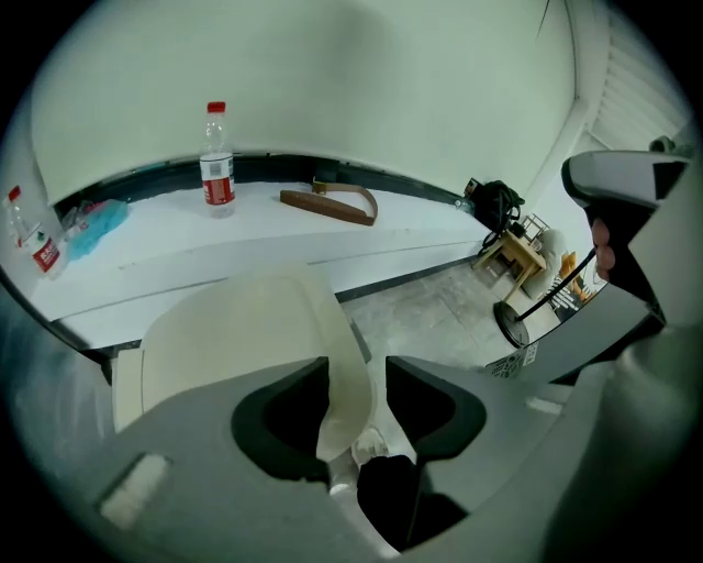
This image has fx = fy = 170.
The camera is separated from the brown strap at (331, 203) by 0.411 meters.
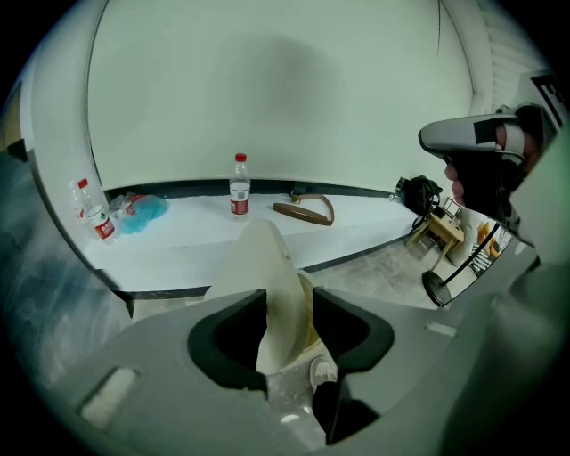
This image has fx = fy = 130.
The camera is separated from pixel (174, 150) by 0.334 meters.
